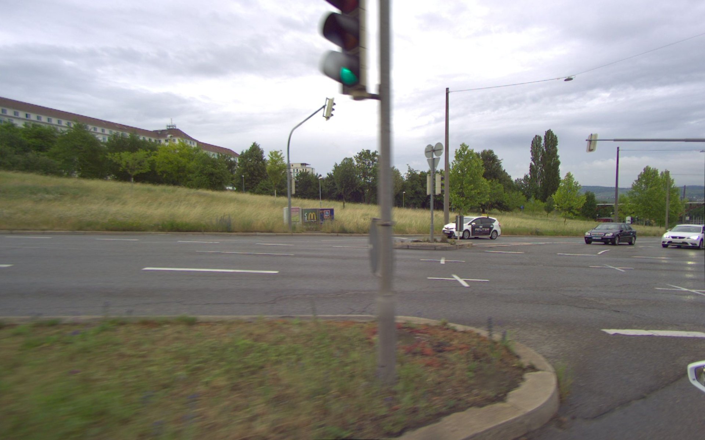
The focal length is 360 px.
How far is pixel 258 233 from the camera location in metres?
19.6

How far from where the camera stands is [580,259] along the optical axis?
41.6ft

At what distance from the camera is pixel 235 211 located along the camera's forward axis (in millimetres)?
23605

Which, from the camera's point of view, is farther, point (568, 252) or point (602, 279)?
point (568, 252)

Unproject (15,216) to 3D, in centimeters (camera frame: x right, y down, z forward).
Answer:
(-1478, -25, 1575)

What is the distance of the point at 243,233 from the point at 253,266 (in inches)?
448

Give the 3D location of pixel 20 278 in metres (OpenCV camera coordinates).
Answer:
(-5.77, 0.92, 6.23)

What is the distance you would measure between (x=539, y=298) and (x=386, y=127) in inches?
209

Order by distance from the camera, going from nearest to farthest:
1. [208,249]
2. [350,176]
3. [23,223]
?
[208,249], [23,223], [350,176]

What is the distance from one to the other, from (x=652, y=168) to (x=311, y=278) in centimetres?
8427

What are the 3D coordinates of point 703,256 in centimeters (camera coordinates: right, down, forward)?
(1469, 137, 1526)

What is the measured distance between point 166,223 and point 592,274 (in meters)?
17.9

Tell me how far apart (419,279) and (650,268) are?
329 inches

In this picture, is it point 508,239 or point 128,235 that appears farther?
point 508,239

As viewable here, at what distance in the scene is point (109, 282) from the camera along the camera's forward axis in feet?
20.7

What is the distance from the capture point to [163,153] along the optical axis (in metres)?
57.6

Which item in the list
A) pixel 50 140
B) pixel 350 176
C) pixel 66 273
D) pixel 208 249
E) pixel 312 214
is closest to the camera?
pixel 66 273

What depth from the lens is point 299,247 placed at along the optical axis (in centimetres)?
1268

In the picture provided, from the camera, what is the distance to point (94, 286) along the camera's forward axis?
6025 millimetres

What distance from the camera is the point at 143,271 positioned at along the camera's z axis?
7.38m

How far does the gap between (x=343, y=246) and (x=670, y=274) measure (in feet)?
32.8

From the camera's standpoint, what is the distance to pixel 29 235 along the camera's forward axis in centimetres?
1269

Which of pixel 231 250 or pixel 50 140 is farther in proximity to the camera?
pixel 50 140
